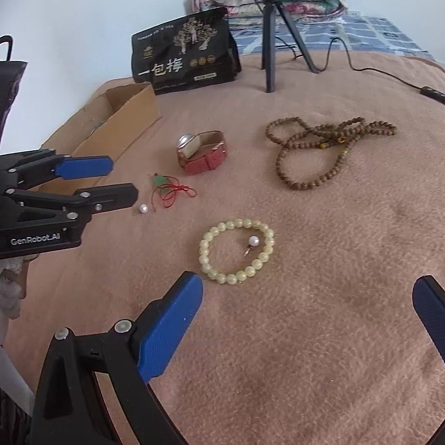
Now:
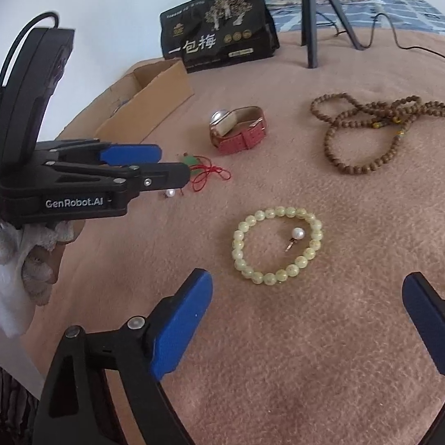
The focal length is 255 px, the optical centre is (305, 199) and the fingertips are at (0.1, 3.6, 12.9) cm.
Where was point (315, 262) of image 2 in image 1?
[268, 264]
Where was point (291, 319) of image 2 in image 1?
[250, 311]
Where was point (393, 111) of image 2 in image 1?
[338, 133]
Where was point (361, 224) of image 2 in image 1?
[307, 232]
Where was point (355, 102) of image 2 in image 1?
[305, 125]
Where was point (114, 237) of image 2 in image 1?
[94, 249]
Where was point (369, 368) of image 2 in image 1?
[318, 349]
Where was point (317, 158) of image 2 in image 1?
[270, 176]
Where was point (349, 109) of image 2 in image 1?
[300, 132]
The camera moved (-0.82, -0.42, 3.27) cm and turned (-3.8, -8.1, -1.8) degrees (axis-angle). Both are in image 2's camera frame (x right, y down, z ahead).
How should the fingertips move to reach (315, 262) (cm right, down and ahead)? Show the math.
Match in image 1: (268, 264)
Lens distortion: small
Without the rotation = (268, 264) rotated by (3.8, 8.1, 1.8) degrees = (303, 245)
Parallax in y = 245 − 262 = -17 px
Pixels from centre = 245 − 199 = 46 px
Depth = (focal length × move down − pixels from centre × move ahead) ÷ parallax = (255 × (-0.42) − 46 × 3.27) ÷ (-17) = (-107.1 − 150.42) ÷ (-17) = -257.52 ÷ (-17) = 15.1 cm
Right of the camera = (x − centre x) × depth ÷ focal length = (315 − 305) × 15.1 ÷ 255 = 0.6 cm
Down from the camera = (y − centre y) × depth ÷ focal length = (262 − 199) × 15.1 ÷ 255 = 3.7 cm
Offset = (right, down, depth) − fingertips = (0.6, 3.7, 15.1) − (0.1, 3.6, 12.9) = (0.5, 0.1, 2.2) cm
If I closed now, would that point be between the fingertips? no
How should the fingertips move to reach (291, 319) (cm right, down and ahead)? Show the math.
Match in image 1: (250, 311)
Lens distortion: noticeable, but triangulation still works here
Without the rotation = (250, 311) rotated by (3.8, 8.1, 1.8) degrees = (285, 288)
Parallax in y = 288 − 319 = -31 px
Pixels from centre = 288 − 199 = 89 px
Depth = (focal length × move down − pixels from centre × move ahead) ÷ parallax = (255 × (-0.42) − 89 × 3.27) ÷ (-31) = (-107.1 − 291.03) ÷ (-31) = -398.13 ÷ (-31) = 12.8 cm
Right of the camera ≈ -0.8 cm
Down from the camera ≈ 6.5 cm
Offset = (right, down, depth) − fingertips = (-0.8, 6.5, 12.8) − (0.1, 3.6, 12.9) = (-0.9, 2.9, -0.1) cm
If I closed now, would that point be between the fingertips? no
